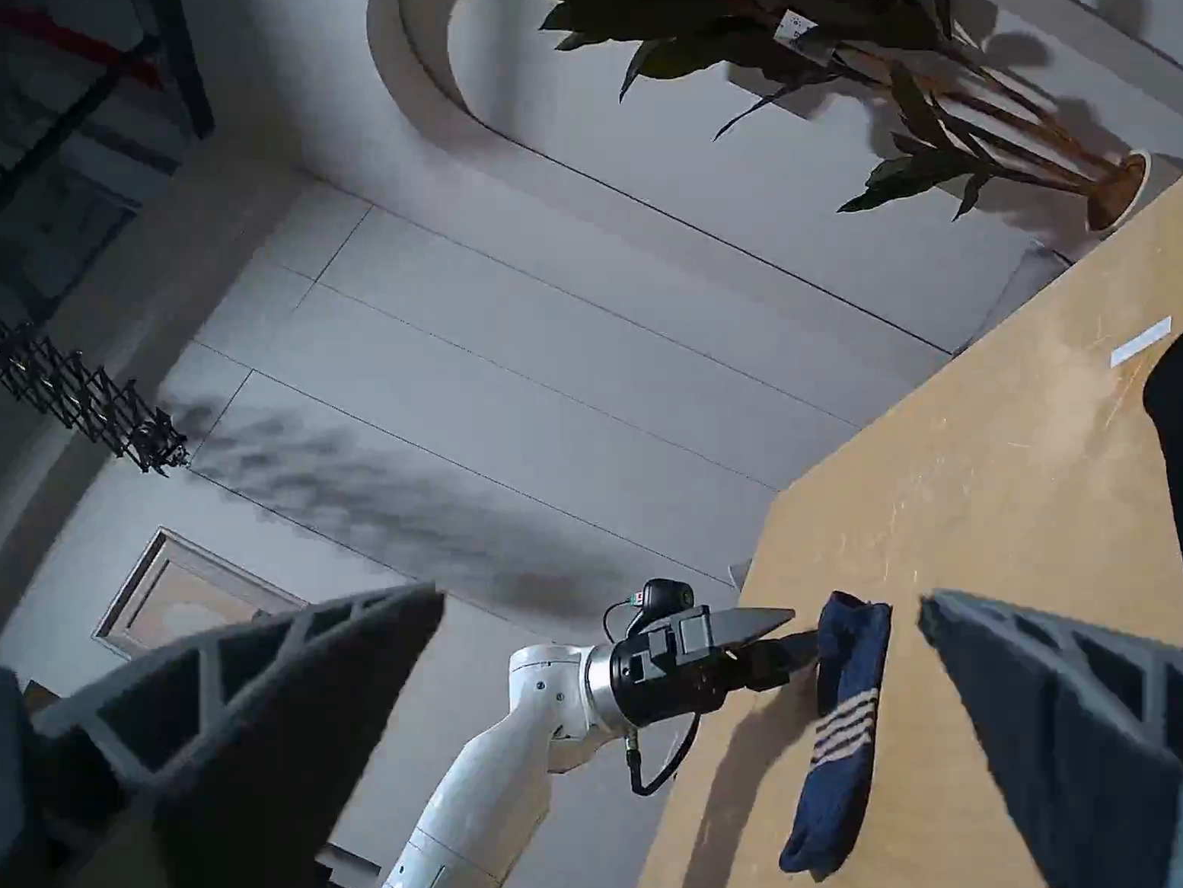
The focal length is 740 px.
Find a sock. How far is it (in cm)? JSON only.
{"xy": [830, 809], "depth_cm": 44.9}
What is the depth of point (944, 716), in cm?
40.2
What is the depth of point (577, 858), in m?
2.142
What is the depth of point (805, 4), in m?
1.484
